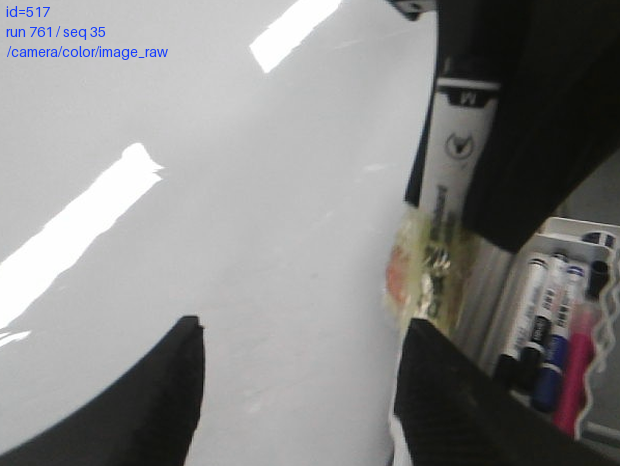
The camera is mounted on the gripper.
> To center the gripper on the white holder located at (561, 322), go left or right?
right
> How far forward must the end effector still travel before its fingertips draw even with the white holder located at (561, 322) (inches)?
10.5 inches
